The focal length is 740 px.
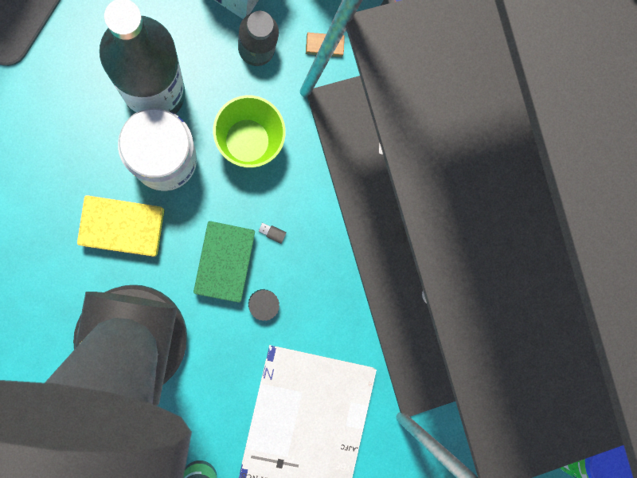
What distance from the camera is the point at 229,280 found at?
907 mm

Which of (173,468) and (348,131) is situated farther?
(348,131)

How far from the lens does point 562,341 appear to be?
0.671m

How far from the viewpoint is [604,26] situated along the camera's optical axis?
359 mm

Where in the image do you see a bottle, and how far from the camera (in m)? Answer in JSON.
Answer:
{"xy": [257, 38], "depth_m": 0.861}

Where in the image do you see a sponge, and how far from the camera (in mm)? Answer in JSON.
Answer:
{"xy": [224, 261], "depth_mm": 907}

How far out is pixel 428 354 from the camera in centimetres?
96.5

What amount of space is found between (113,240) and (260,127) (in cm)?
23.2

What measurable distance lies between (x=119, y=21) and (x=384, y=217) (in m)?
0.443

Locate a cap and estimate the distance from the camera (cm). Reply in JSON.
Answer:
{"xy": [263, 304], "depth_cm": 92.2}

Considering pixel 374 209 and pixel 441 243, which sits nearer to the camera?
pixel 441 243

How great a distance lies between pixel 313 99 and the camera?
952 mm

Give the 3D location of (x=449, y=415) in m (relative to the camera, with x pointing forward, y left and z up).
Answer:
(0.976, -0.172, -0.232)

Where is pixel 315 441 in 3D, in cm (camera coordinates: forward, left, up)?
(93.4, 0.4, -25.4)

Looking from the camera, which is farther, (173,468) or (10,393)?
(10,393)

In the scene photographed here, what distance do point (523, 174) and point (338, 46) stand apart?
14.79 inches

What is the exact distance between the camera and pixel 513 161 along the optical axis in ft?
2.192

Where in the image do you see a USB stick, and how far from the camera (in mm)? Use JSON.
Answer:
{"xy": [272, 233], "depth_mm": 941}

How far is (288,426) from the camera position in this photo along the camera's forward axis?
0.930 metres

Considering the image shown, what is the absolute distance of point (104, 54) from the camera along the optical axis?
28.79 inches

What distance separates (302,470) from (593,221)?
26.18 inches
